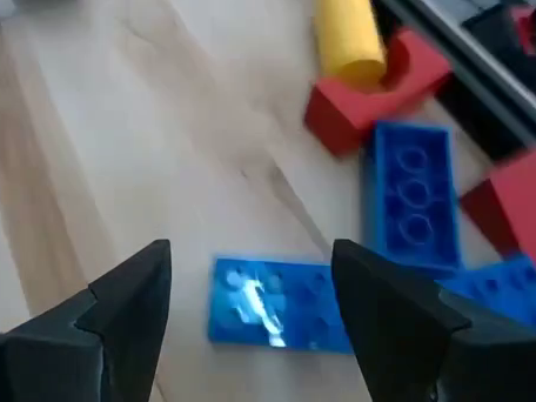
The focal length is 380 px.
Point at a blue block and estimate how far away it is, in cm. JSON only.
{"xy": [274, 307], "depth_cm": 14.2}
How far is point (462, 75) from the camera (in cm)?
18.3
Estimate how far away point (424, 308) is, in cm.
6.6
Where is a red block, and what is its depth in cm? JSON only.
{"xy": [344, 108], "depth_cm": 16.5}
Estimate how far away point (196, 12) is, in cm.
22.4
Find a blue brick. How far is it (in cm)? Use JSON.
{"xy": [504, 286], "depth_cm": 14.2}
